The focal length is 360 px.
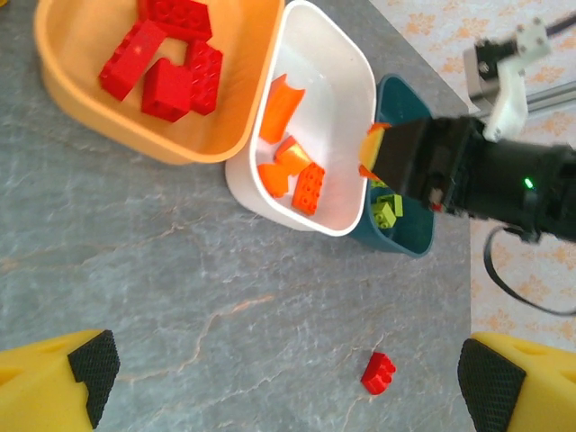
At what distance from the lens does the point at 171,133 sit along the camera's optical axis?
32.7 centimetres

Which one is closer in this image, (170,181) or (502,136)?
(502,136)

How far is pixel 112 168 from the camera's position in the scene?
0.294 m

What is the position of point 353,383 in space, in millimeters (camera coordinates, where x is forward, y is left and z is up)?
(460, -91, -218)

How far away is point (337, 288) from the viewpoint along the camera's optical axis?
45.9 cm

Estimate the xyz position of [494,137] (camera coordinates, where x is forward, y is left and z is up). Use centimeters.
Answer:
(24.2, -14.5, 5.5)

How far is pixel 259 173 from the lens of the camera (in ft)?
1.190

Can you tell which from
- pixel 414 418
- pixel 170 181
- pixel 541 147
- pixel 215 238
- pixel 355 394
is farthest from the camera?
pixel 414 418

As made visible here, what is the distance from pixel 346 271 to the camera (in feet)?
1.565

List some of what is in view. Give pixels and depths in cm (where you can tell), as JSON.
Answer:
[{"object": "lone red brick", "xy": [380, 372], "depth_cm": 47.1}, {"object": "teal tub", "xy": [409, 241]}, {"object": "orange tub", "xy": [81, 44], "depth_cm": 28.4}]

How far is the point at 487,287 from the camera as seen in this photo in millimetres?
746

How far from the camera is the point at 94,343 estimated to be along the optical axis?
0.083m

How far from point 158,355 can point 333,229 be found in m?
0.215

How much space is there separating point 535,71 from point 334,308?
2.133ft

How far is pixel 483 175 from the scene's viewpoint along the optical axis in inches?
9.21

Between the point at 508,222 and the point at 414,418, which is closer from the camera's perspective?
the point at 508,222

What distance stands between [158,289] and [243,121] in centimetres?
16.6

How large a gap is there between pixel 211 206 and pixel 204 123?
82 mm
